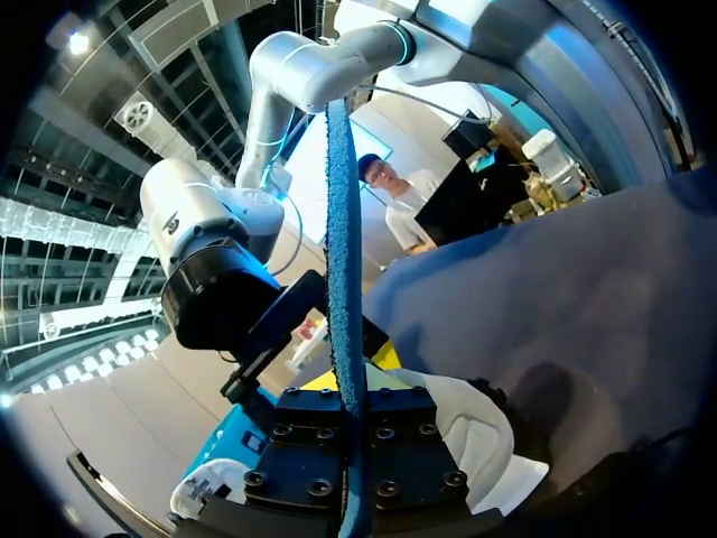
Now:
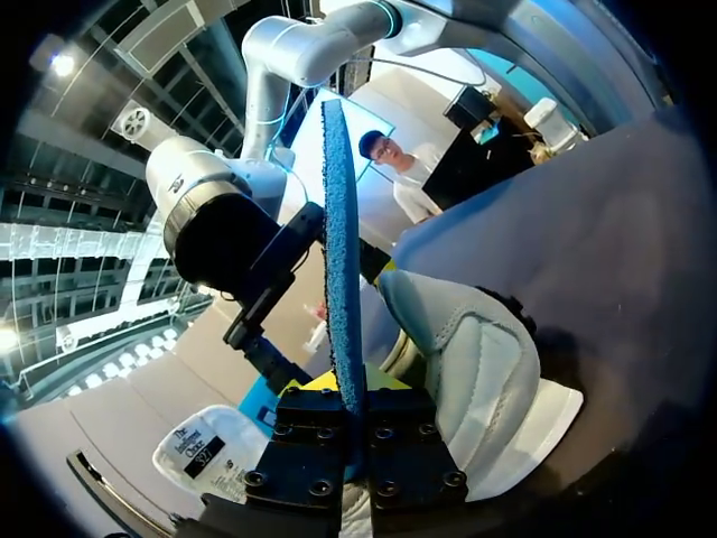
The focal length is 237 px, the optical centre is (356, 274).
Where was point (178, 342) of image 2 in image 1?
[160, 346]
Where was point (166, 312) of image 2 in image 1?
[149, 311]
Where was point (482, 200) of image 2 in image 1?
[475, 244]
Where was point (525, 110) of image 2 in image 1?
[524, 140]
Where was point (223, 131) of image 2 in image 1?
[222, 135]
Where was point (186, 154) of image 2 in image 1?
[184, 185]
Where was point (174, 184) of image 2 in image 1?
[169, 223]
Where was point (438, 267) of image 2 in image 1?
[427, 310]
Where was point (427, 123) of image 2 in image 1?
[425, 148]
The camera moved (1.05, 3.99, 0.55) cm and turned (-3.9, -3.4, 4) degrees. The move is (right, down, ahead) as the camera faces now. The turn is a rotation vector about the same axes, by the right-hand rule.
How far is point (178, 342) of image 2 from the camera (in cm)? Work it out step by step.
In image 1: (160, 346)
Lens distortion: too large to triangulate
Estimated depth ≈ 191.7 cm
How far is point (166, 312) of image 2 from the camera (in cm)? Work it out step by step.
In image 1: (149, 311)
Lens distortion: too large to triangulate
Estimated depth ≈ 536.0 cm
